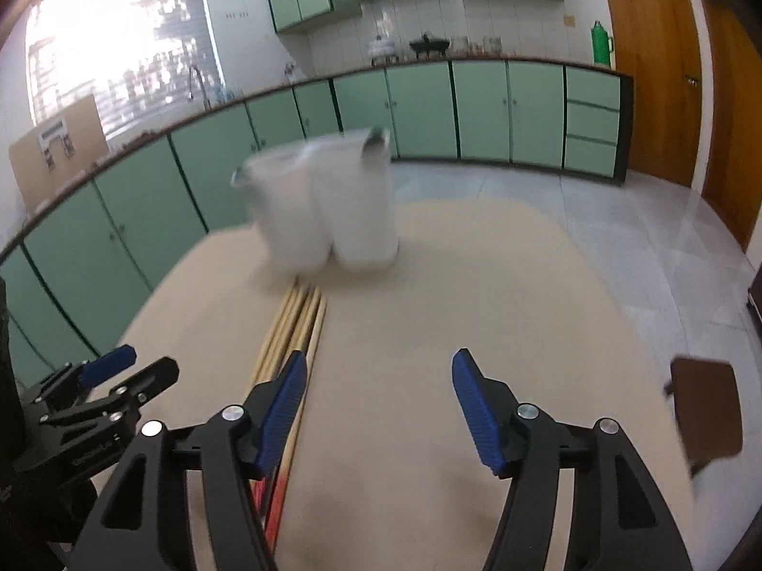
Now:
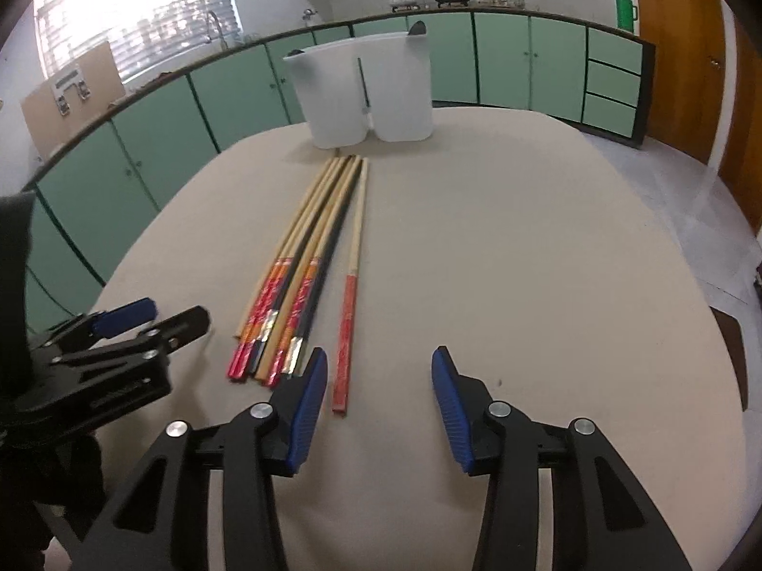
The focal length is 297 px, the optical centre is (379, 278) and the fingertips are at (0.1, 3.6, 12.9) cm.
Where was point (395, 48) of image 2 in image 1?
[349, 170]
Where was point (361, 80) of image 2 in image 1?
[317, 204]
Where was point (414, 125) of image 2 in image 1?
[375, 247]
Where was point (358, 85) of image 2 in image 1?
[314, 210]
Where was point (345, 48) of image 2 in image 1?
[298, 174]
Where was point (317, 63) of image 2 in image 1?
[270, 191]
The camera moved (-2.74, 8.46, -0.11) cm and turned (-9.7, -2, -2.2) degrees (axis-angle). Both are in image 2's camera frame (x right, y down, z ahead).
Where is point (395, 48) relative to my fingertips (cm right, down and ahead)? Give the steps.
In image 1: (349, 170)
Lens distortion: too large to triangulate
Estimated depth ≈ 21.0 cm
Right of the camera ≈ 1.4 cm
Down from the camera ≈ -21.0 cm
From the fingertips = (right, down, depth) - fingertips = (1.4, -21.0, 21.0) - (0.1, 3.6, 12.9) = (1.3, -24.6, 8.1) cm
Would the fingertips close on that exact spot? no
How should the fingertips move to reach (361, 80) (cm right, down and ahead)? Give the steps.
In image 1: (317, 204)
Lens distortion: too large to triangulate
Estimated depth ≈ 25.2 cm
Right of the camera ≈ -1.8 cm
Down from the camera ≈ -20.1 cm
From the fingertips = (right, down, depth) - fingertips = (-1.8, -20.1, 25.2) - (0.1, 3.6, 12.9) = (-1.9, -23.7, 12.3) cm
Would the fingertips close on that exact spot? no
